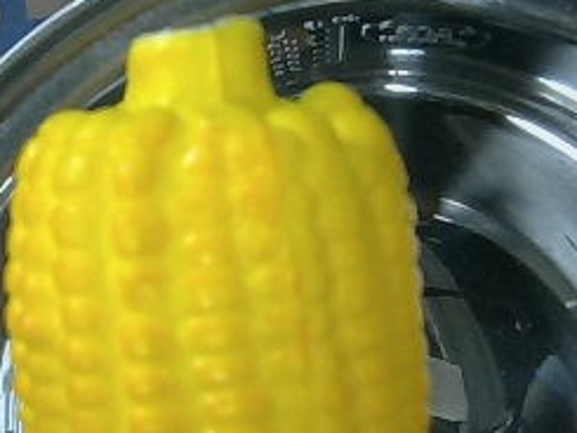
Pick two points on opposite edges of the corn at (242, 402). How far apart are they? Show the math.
True span ~ 5.3 cm
Edges: (21, 422), (425, 387)
Span in pixels = sqrt((425 - 21)**2 + (422 - 387)**2) = 406 px
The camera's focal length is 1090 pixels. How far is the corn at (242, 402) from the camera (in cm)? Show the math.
Depth = focal length * true span / span in pixels = 1090 * 5.3 / 406 = 14.2 cm
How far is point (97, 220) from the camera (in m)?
0.136
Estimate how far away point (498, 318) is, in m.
0.306
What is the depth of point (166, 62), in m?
0.149
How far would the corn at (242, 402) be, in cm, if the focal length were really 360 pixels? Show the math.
Depth = focal length * true span / span in pixels = 360 * 5.3 / 406 = 4.7 cm
